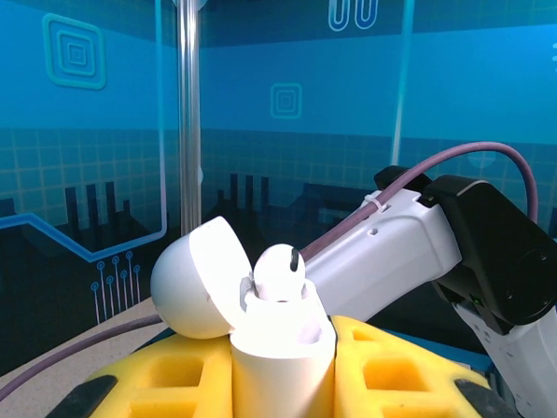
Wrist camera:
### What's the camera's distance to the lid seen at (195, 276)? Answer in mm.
76 mm

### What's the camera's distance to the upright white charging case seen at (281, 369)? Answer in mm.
70 mm

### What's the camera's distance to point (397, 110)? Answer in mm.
700 mm

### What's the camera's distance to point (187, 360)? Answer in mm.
71 mm

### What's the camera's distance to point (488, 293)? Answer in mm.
235 mm

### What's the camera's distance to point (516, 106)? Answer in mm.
616 mm

